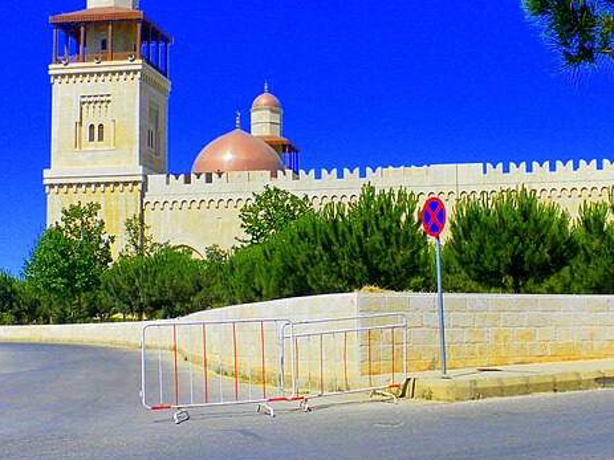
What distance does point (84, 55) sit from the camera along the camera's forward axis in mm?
57607

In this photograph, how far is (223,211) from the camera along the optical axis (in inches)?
2192

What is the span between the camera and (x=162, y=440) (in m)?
7.49

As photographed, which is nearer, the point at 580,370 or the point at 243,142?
the point at 580,370

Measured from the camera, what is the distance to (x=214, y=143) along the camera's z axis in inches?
2424

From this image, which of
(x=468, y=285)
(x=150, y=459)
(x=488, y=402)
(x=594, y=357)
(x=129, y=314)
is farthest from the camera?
(x=129, y=314)

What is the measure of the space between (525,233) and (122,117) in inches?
1552

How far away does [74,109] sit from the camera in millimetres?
57440

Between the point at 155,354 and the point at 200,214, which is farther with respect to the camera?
the point at 200,214

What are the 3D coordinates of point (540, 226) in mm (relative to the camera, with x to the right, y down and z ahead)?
(5365, -90, 21323)

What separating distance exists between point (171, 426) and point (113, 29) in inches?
2051

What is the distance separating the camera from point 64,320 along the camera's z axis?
44327 mm

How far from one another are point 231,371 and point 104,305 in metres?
29.1

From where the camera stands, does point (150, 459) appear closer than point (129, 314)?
Yes

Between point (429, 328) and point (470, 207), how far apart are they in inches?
464

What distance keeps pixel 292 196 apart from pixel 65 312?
1253 cm

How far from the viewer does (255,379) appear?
1300 cm

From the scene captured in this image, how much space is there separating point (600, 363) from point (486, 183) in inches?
1586

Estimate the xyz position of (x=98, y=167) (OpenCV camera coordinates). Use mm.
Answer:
(-12516, -3758, 56583)

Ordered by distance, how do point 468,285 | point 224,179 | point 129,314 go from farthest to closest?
point 224,179, point 129,314, point 468,285

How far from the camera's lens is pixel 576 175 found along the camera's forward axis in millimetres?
50936

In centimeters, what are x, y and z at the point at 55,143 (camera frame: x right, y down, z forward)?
(-1545, -530, 5776)

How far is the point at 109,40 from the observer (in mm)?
55618
